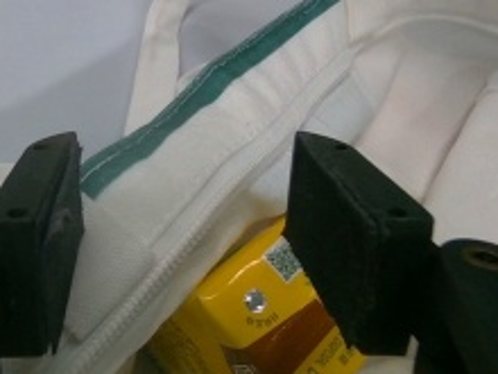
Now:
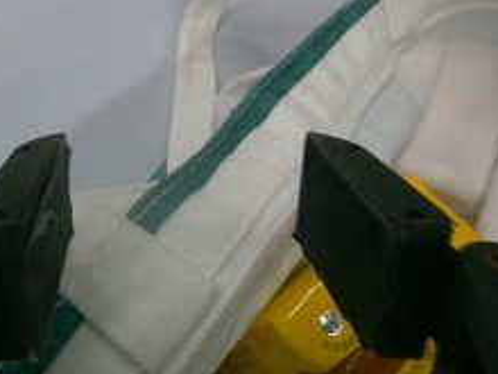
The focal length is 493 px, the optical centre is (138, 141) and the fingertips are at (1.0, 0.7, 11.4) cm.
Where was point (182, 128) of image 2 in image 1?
[140, 108]
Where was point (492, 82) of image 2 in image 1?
[441, 92]
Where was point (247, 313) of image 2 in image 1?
[182, 285]
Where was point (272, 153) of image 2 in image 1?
[221, 129]
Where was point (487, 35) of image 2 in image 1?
[441, 46]
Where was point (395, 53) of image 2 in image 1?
[352, 52]
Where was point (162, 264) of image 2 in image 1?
[99, 230]
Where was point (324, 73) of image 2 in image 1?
[281, 62]
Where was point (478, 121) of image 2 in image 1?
[425, 128]
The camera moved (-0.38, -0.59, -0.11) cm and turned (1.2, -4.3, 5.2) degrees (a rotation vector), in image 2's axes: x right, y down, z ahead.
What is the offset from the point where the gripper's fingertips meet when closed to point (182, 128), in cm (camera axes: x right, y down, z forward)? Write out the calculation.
Same point in image 1: (140, 108)
Lens distortion: small
Without the rotation = (140, 108) rotated by (-1.2, 4.3, -5.2) degrees = (174, 117)
Parallax in y = 117 - 128 = -11 px
Pixels from centre = 117 - 141 = -24 px
Depth = (focal length · move down - pixels from centre · move ahead) / parallax = (493 · (-0.59) - (-24) · (-0.11)) / (-11) = (-290.87 - 2.64) / (-11) = -293.51 / (-11) = 26.7 cm
Right of the camera = (x - centre x) · depth / focal length = (182 - 138) · 26.7 / 493 = 2.4 cm
Down from the camera = (y - centre y) · depth / focal length = (128 - 141) · 26.7 / 493 = -0.7 cm
Offset = (right, down, depth) - fingertips = (2.4, -0.7, 26.7) - (1.0, 0.7, 11.4) = (1.4, -1.4, 15.3) cm
Is that point where the fingertips would close? no
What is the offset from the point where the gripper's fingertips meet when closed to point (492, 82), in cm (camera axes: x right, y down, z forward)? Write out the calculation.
Same point in image 1: (441, 92)
Lens distortion: small
Without the rotation = (441, 92) rotated by (-1.2, 4.3, -5.2) degrees = (488, 70)
Parallax in y = 70 - 82 = -12 px
Pixels from centre = 70 - 141 = -71 px
Depth = (focal length · move down - pixels from centre · move ahead) / parallax = (493 · (-0.59) - (-71) · (-0.11)) / (-12) = (-290.87 - 7.81) / (-12) = -298.68 / (-12) = 24.9 cm
Right of the camera ≈ 18.1 cm
Down from the camera ≈ -3.0 cm
Offset = (right, down, depth) - fingertips = (18.1, -3.0, 24.9) - (1.0, 0.7, 11.4) = (17.1, -3.7, 13.5) cm
Is that point where the fingertips would close? no
